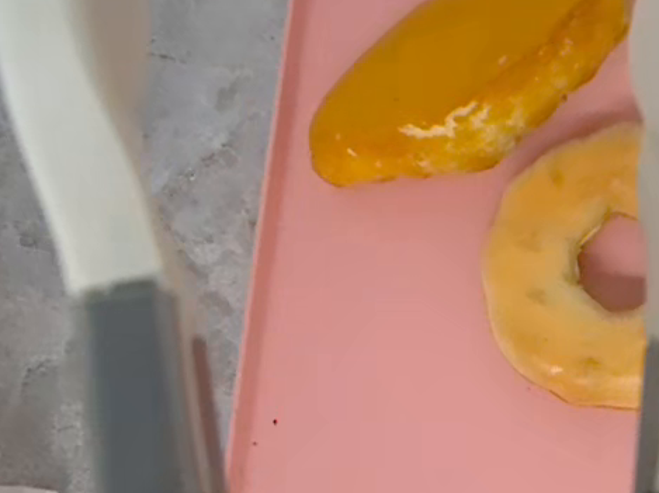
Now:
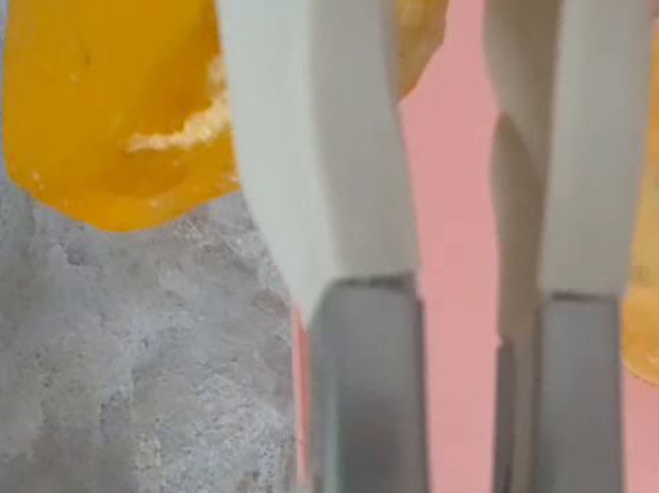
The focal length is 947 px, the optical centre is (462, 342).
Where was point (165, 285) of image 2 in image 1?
hidden
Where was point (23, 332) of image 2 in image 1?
out of view
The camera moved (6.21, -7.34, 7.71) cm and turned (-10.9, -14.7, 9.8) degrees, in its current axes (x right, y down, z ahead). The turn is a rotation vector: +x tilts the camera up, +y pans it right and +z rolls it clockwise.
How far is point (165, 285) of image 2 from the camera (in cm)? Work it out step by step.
In image 1: hidden, so can't triangulate
Depth ≈ 36.8 cm
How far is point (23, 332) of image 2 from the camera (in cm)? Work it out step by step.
In image 1: out of view, so can't triangulate
Depth ≈ 40.6 cm
